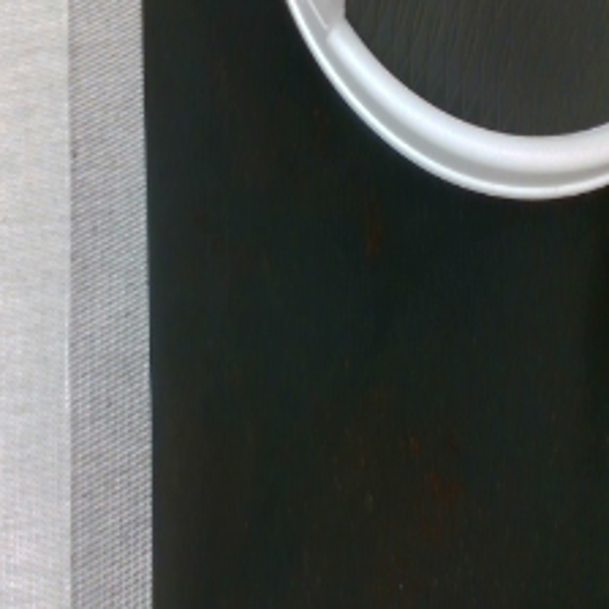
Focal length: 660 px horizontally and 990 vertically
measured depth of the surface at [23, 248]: 36.4 centimeters
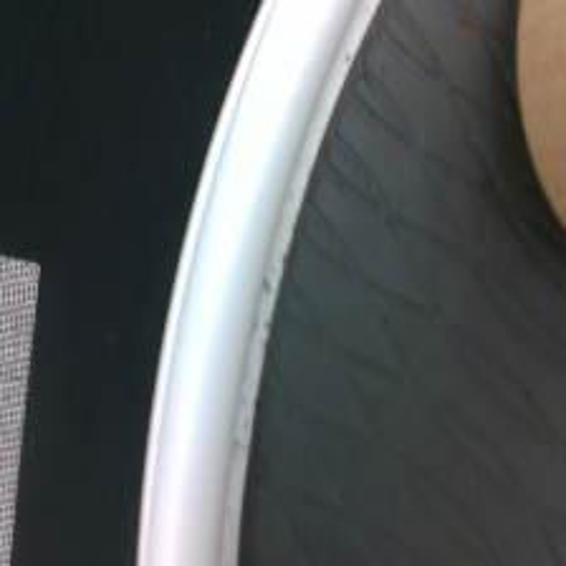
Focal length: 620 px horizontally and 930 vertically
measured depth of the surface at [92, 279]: 28.1 centimeters
